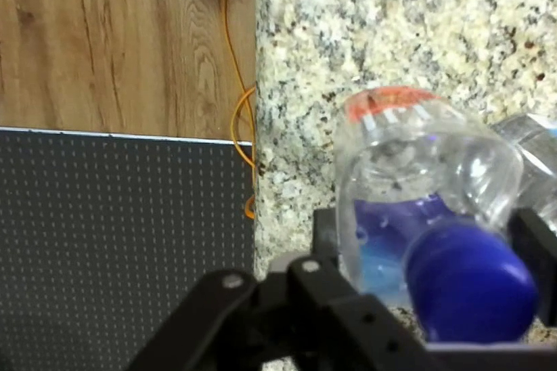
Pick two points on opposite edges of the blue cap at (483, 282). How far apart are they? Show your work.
True size: about 3.2 cm
Edge pixels: (407, 282), (533, 282)
Apparent size = 533 - 407 = 126 px
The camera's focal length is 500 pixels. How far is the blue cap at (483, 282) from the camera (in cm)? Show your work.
Distance from the camera = focal length * true size / apparent size = 500 * 3.2 / 126 = 12.7 cm
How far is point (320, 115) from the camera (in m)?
0.295
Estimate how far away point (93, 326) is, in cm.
137.3
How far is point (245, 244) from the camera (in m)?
1.279
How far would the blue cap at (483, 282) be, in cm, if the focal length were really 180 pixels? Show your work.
Distance from the camera = focal length * true size / apparent size = 180 * 3.2 / 126 = 4.6 cm
